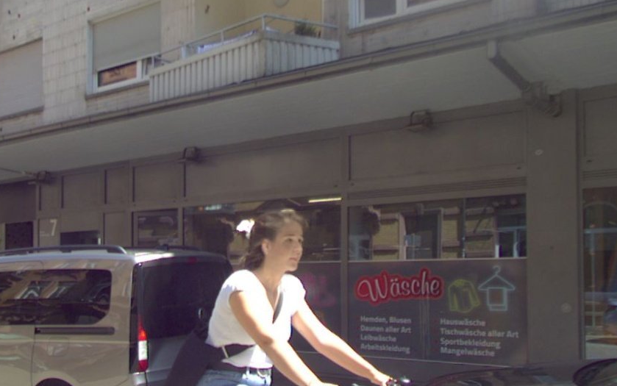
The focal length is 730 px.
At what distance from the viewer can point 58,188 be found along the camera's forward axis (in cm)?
1333

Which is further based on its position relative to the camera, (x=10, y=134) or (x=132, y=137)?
(x=10, y=134)

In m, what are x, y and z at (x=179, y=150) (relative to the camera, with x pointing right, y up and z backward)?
(-2.07, 0.68, -11.71)

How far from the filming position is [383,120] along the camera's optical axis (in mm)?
10151

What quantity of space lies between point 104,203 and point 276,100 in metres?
4.88

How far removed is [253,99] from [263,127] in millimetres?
1284

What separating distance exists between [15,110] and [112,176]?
276 centimetres

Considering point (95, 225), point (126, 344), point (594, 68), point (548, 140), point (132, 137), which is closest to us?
point (126, 344)

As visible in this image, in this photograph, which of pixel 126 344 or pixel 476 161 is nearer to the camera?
pixel 126 344

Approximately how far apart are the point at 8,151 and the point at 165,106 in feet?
12.5

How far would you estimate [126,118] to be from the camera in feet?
32.5

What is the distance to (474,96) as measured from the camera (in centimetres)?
930

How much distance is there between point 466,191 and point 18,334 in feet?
18.7

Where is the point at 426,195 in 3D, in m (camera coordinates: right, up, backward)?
(1.43, -0.06, -9.75)

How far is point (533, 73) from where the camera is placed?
8.56 meters

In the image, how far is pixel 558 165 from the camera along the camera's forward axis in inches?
354

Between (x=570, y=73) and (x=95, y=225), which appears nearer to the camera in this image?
(x=570, y=73)

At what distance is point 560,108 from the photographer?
910cm

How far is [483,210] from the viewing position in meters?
16.1

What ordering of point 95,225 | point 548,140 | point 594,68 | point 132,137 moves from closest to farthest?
1. point 594,68
2. point 548,140
3. point 132,137
4. point 95,225

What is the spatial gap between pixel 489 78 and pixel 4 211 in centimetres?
969

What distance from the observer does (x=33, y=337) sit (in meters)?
5.85

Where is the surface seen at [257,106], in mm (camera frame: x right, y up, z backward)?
(-679, 1054, -9420)
